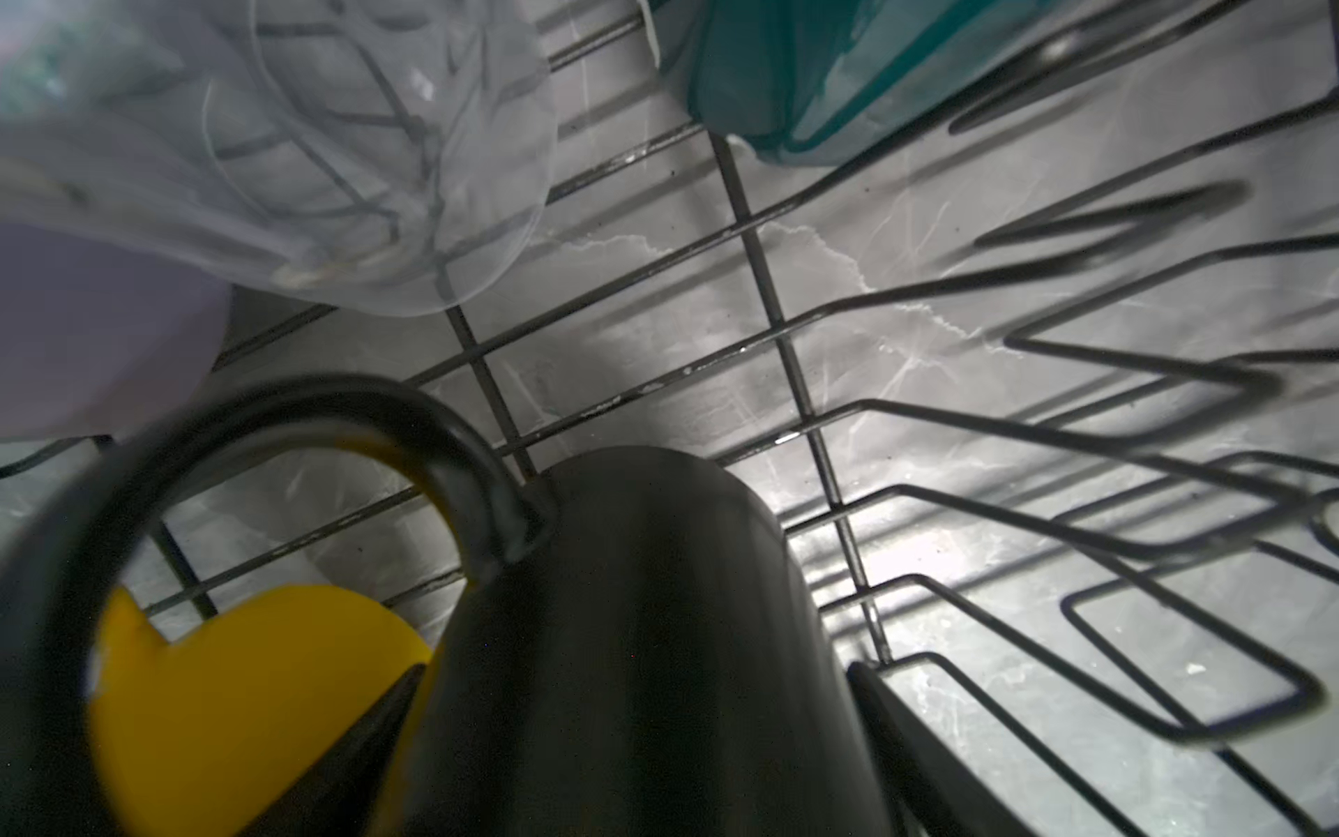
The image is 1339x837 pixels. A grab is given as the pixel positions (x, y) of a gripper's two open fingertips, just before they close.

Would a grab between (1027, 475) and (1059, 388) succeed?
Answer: Yes

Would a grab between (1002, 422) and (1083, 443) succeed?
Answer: No

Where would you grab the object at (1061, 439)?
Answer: [[1048, 481], [1082, 391]]

